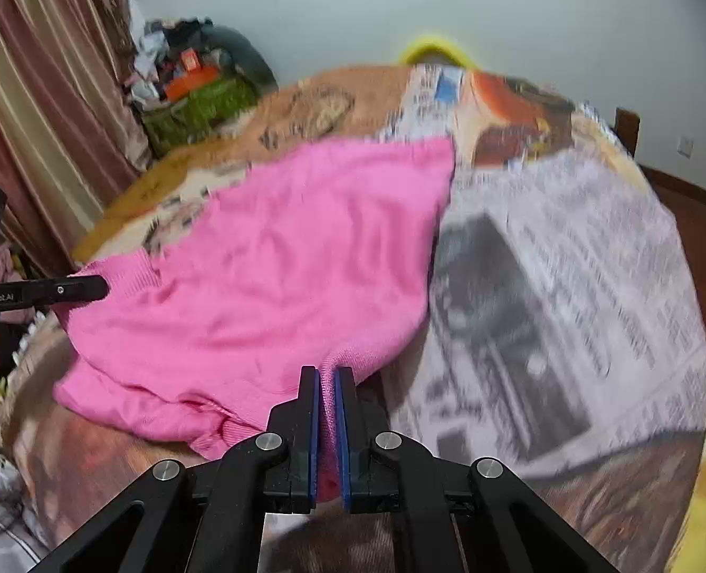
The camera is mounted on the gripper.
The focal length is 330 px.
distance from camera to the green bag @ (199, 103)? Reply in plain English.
Roughly 1224 mm.

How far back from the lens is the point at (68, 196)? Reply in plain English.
Estimated at 1087 mm.

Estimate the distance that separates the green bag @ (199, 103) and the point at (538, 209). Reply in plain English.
Around 1539 mm.

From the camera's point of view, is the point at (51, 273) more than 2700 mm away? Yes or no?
no

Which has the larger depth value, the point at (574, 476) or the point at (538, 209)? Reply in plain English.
the point at (538, 209)

